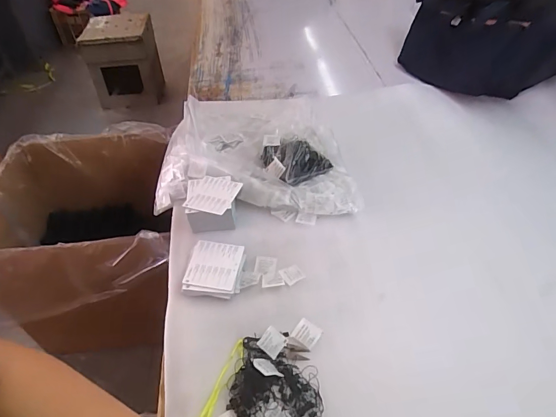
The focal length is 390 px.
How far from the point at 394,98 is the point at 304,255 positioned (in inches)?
25.27

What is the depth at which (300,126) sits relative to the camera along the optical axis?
0.96 meters

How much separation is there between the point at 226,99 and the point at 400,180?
57.0 cm

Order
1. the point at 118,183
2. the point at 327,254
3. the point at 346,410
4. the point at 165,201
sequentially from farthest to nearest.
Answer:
the point at 118,183 > the point at 165,201 > the point at 327,254 > the point at 346,410

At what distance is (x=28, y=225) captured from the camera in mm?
1370

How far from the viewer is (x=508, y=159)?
107.7 centimetres

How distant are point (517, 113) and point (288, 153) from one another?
67.0 cm

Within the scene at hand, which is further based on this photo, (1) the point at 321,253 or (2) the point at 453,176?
(2) the point at 453,176

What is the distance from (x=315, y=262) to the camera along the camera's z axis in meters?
0.74

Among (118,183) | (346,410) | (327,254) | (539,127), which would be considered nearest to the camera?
(346,410)

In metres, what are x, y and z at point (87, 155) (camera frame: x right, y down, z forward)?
(-0.702, -0.194, 1.381)

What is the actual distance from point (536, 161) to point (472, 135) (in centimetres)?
16.0

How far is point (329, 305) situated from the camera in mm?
687

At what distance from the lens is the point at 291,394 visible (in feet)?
1.83

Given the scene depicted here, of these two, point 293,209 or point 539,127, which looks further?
point 539,127

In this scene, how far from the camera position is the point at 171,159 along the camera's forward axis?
2.849 feet

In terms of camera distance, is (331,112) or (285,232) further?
(331,112)

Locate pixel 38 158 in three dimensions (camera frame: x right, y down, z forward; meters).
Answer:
(-0.890, -0.184, 1.376)

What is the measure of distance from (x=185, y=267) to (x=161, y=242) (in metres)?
0.31

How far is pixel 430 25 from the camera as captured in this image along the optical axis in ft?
4.11

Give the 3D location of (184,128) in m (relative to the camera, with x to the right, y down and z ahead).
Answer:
(-0.239, -0.203, 0.968)

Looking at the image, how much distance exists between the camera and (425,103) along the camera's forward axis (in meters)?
1.14

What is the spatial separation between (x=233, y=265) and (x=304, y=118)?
43.9 centimetres
